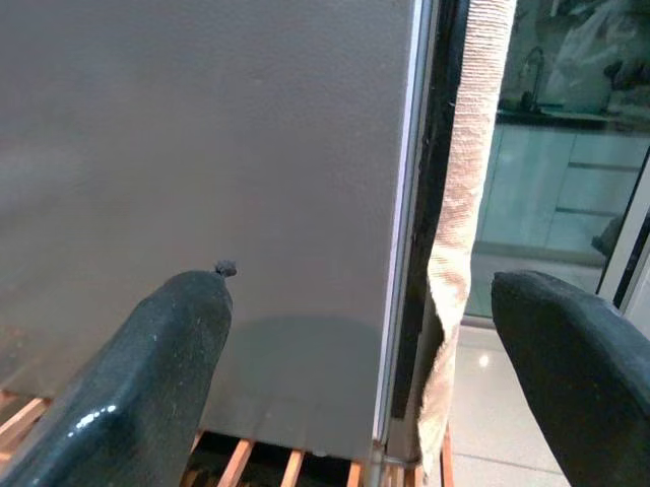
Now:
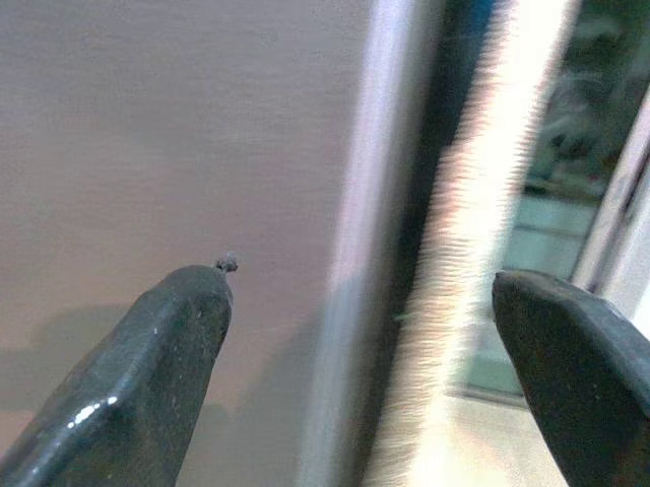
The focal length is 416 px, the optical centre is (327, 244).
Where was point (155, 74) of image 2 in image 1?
out of view
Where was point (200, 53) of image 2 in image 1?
out of view
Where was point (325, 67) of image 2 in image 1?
out of view
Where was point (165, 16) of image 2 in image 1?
out of view
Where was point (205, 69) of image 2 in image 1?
out of view
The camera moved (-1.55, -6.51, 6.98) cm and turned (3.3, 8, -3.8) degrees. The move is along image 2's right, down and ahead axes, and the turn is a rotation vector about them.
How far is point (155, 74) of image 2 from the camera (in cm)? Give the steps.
Match in image 1: out of view, so can't triangulate
Depth by eye ~ 12.1 cm
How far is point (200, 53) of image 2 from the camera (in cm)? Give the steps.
Match in image 1: out of view, so can't triangulate
Depth by eye ~ 11.9 cm
